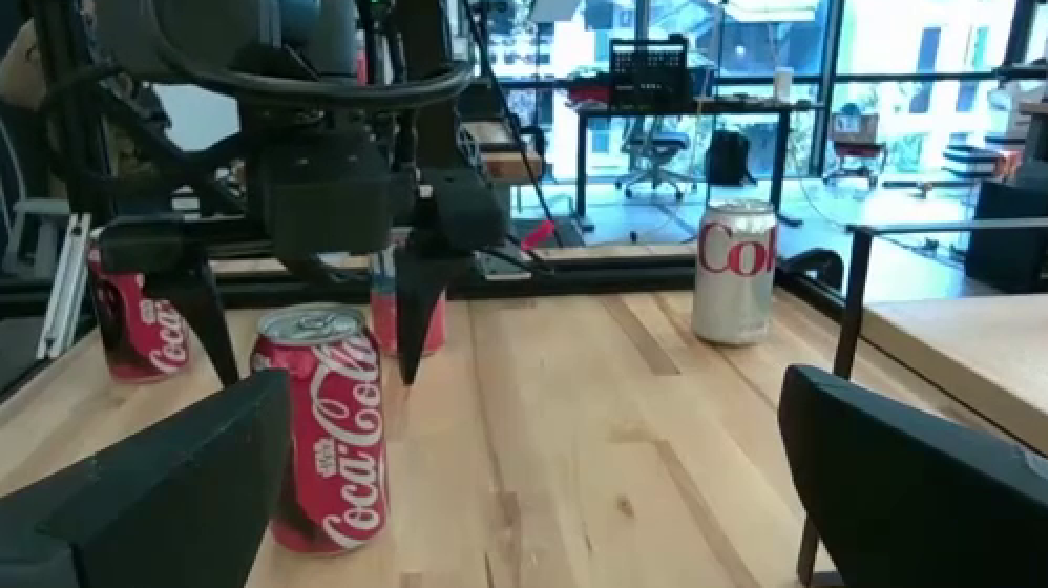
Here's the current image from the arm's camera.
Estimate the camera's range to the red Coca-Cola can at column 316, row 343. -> around 13 inches
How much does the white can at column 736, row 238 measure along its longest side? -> around 5 inches
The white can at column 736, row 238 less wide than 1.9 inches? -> no
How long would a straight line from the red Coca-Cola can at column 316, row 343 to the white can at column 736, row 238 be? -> around 16 inches
